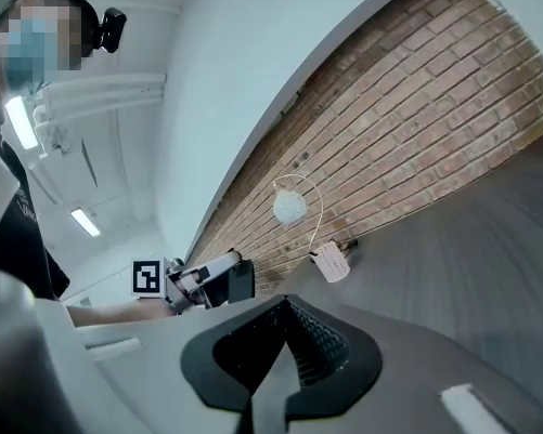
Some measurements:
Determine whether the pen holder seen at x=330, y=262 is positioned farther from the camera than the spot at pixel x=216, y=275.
Yes.
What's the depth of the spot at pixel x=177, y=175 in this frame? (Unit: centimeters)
157.7 cm.
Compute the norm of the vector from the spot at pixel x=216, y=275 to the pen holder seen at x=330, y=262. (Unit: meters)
0.330 m.
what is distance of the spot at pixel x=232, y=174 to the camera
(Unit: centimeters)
100.7 cm.
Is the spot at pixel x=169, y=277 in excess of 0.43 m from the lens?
No.
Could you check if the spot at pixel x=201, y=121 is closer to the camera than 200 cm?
Yes.
